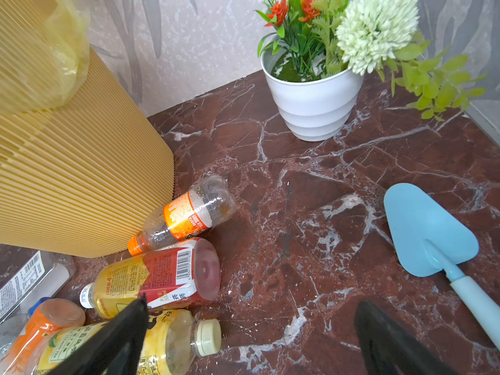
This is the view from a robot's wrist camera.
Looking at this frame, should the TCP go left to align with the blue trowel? No.
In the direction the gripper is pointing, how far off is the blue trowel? About 11.0 cm.
